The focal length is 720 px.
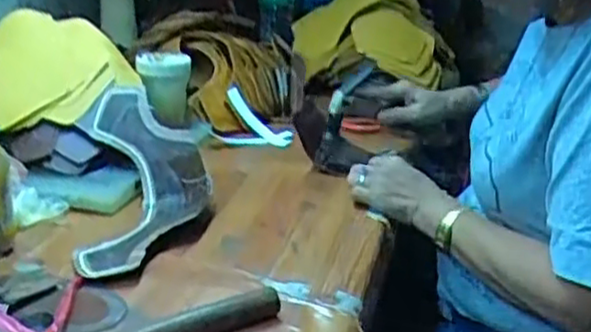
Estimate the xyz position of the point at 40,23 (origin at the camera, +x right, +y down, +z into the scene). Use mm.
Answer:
(-364, -204, 1038)

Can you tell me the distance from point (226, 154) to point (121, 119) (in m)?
0.172

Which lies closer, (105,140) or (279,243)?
(279,243)

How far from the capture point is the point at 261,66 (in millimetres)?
1322

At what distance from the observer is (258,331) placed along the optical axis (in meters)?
0.628

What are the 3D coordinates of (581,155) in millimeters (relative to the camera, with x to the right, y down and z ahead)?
(267, -10, 664)

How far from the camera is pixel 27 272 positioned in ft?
2.436

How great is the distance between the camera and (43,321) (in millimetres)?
611

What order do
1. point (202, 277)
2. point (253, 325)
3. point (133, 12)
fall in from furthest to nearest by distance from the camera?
point (133, 12), point (202, 277), point (253, 325)

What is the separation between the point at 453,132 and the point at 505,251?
0.339m

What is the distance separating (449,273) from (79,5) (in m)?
1.034

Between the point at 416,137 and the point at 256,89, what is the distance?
0.336 m

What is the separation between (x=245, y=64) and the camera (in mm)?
1305

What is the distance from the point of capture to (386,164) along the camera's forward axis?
0.862 meters

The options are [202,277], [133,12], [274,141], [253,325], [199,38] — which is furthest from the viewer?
[133,12]

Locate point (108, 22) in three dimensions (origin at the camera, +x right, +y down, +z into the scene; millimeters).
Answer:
(-384, -295, 1490)

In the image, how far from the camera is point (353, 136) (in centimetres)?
110.6

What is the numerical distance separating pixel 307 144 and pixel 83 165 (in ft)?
0.965

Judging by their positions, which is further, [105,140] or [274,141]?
[274,141]

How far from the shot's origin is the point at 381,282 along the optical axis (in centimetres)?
89.1

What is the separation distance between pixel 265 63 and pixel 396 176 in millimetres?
537

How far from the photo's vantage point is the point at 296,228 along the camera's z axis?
0.841 meters

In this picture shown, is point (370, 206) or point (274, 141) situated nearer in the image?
point (370, 206)
